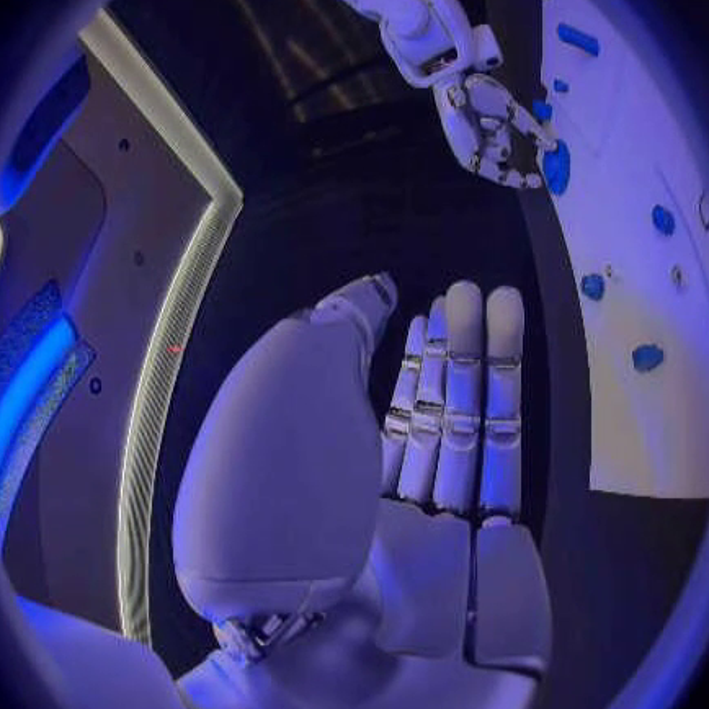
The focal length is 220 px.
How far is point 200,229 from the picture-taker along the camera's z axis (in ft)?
3.57

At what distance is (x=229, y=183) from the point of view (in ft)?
4.20

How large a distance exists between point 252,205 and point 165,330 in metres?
0.91

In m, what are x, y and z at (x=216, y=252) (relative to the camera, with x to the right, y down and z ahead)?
(-0.868, -0.527, 1.183)

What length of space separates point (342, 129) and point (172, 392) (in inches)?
61.65

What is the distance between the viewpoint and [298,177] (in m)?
1.25

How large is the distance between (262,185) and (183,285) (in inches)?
34.39

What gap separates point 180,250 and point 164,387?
2.062 feet

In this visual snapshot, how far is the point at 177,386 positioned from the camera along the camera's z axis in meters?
0.91

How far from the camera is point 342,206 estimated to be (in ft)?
3.14

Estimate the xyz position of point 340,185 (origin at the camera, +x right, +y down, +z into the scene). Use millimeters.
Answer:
(-71, -713, 1037)

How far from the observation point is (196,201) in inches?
42.07

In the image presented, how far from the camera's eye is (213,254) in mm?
1162

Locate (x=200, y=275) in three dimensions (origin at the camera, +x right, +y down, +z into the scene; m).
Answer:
(-0.903, -0.383, 1.080)

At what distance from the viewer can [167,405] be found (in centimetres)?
85.2

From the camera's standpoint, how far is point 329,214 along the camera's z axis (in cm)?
96.6

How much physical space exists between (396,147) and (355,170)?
26.0cm
